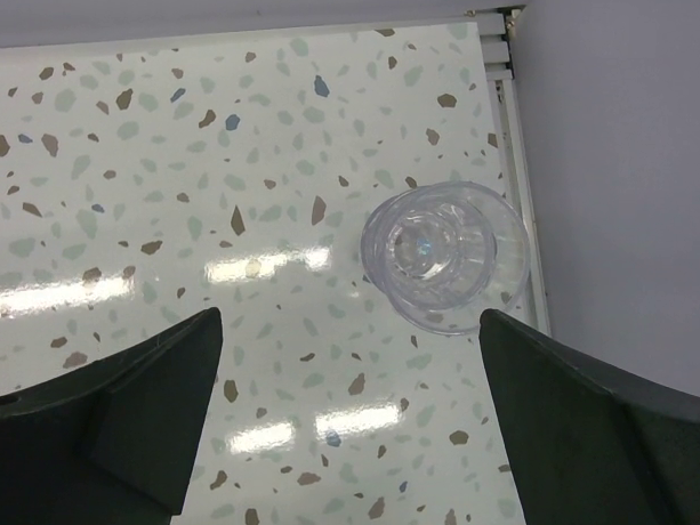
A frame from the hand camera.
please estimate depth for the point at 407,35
Around 44 cm.
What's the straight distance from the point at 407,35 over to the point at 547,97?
It's about 15 cm.
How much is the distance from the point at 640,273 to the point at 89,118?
Just about 49 cm.
